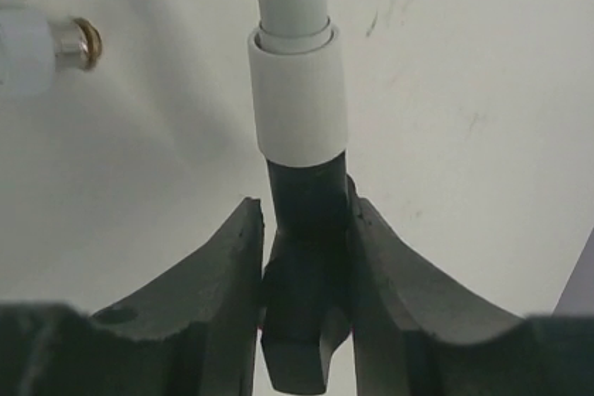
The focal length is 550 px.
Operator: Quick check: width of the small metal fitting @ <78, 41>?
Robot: 1.5 centimetres
